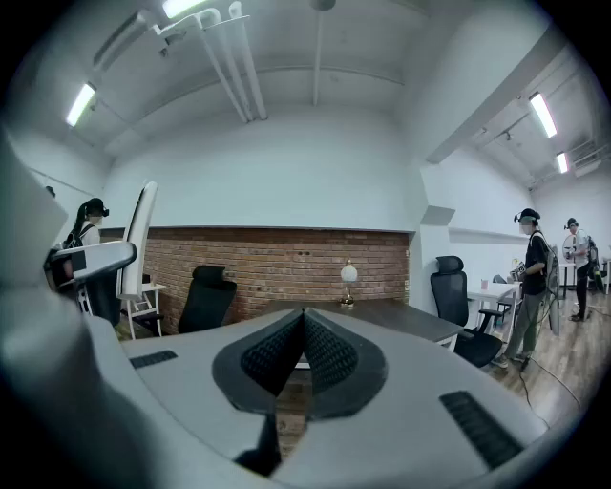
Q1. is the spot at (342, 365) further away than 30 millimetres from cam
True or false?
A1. true

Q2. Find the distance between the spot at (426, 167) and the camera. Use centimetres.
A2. 110.1 centimetres

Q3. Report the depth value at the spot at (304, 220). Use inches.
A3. 48.3 inches

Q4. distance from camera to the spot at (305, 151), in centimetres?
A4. 133.4 centimetres

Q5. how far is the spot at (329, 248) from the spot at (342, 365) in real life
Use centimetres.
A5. 128.5 centimetres

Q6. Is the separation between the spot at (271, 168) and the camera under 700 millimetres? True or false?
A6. false

